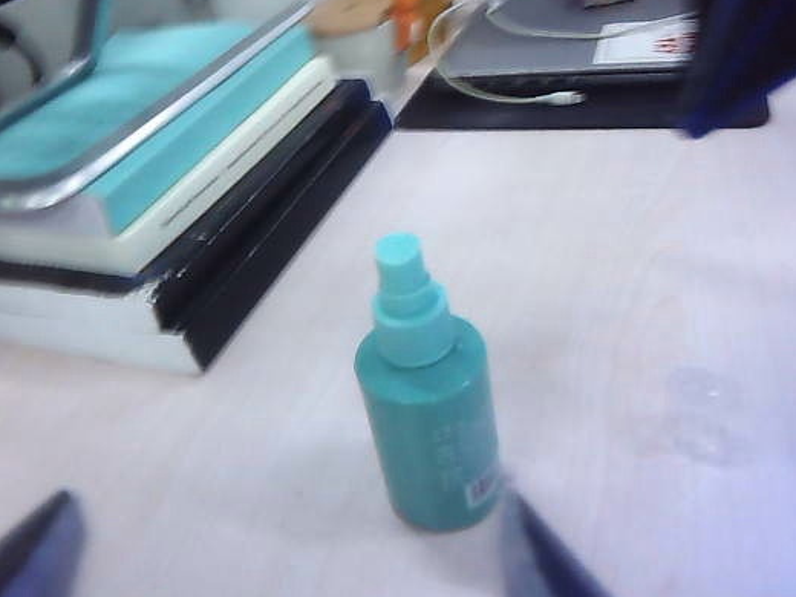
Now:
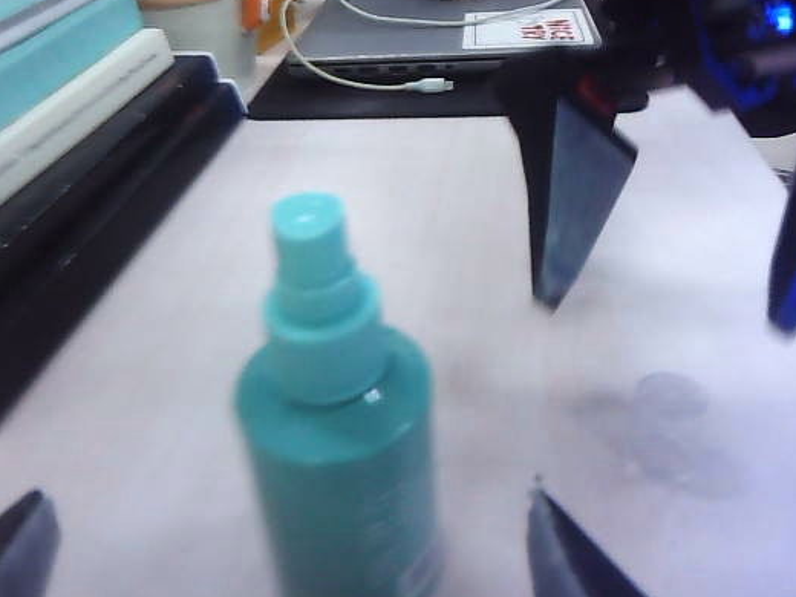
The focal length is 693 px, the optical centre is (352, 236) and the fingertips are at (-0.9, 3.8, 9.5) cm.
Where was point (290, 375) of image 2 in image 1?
[389, 348]
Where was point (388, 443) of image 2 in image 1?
[452, 394]
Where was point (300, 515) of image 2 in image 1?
[395, 438]
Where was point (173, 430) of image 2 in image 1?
[324, 379]
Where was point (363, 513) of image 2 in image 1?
[435, 440]
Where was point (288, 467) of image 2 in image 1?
[386, 406]
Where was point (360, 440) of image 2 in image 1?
[432, 391]
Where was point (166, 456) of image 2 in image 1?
[318, 396]
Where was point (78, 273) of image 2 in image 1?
[262, 260]
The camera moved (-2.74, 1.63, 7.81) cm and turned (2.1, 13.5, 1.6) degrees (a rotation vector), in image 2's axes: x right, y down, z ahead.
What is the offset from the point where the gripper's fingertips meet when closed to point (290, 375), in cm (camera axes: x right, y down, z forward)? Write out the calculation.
Match in image 1: (389, 348)
Lens distortion: small
Without the rotation = (389, 348) rotated by (-2.1, -13.5, -1.6) degrees = (228, 377)
Shift in x = 228 − 290 = -62 px
Pixels from centre = 228 − 352 = -124 px
Depth = (focal length × move right − pixels from centre × move ahead) / shift = (693 × (-2.74) − (-124) × 7.81) / (-62) = (-1898.82 − (-968.44)) / (-62) = -930.38 / (-62) = 15.0 cm
Right of the camera = (x − centre x) × depth / focal length = (290 − 352) × 15.0 / 693 = -1.3 cm
Down from the camera = (y − centre y) × depth / focal length = (375 − 236) × 15.0 / 693 = 3.0 cm
From the fingertips = (right, down, depth) − fingertips = (-1.3, 3.0, 15.0) − (-0.9, 3.8, 9.5) = (-0.4, -0.8, 5.5) cm
Between the fingers? no
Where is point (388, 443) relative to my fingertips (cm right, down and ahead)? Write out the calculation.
Match in image 1: (452, 394)
Lens distortion: small
Without the rotation = (452, 394) rotated by (-2.1, -13.5, -1.6) degrees = (293, 419)
Shift in x = 293 − 388 = -95 px
Pixels from centre = 293 − 352 = -59 px
Depth = (focal length × move right − pixels from centre × move ahead) / shift = (693 × (-2.74) − (-59) × 7.81) / (-95) = (-1898.82 − (-460.79)) / (-95) = -1438.03 / (-95) = 15.1 cm
Right of the camera = (x − centre x) × depth / focal length = (388 − 352) × 15.1 / 693 = 0.8 cm
Down from the camera = (y − centre y) × depth / focal length = (443 − 236) × 15.1 / 693 = 4.5 cm
From the fingertips = (right, down, depth) − fingertips = (0.8, 4.5, 15.1) − (-0.9, 3.8, 9.5) = (1.7, 0.7, 5.6) cm
Between the fingers? no
